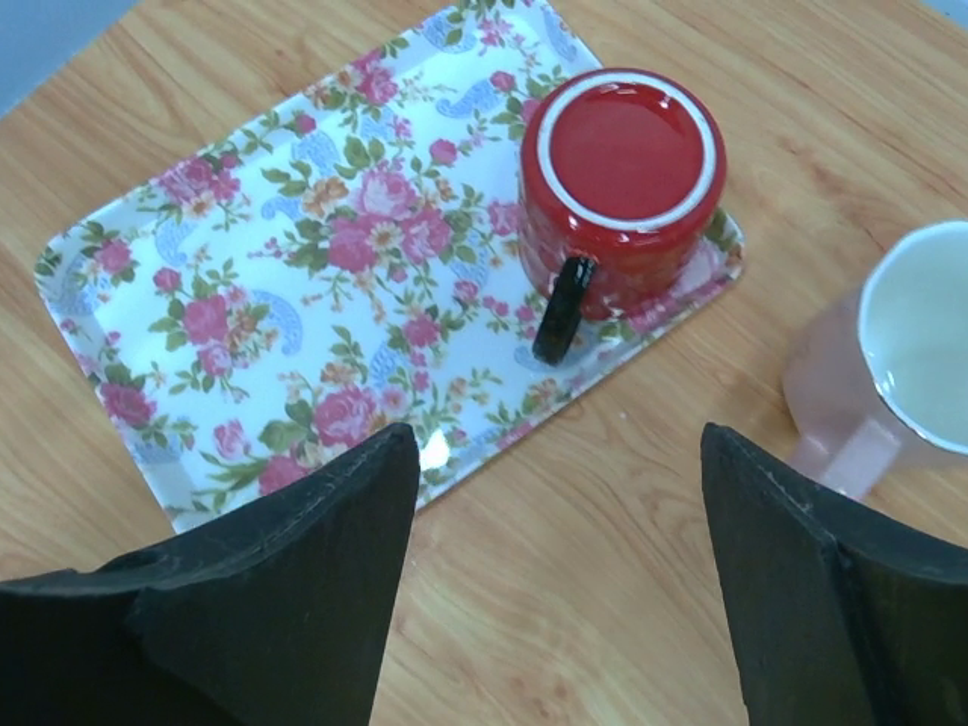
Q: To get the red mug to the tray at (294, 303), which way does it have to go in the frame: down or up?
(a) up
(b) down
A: b
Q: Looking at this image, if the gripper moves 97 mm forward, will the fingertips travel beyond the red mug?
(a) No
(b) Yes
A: a
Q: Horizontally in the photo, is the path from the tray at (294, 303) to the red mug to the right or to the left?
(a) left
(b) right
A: b
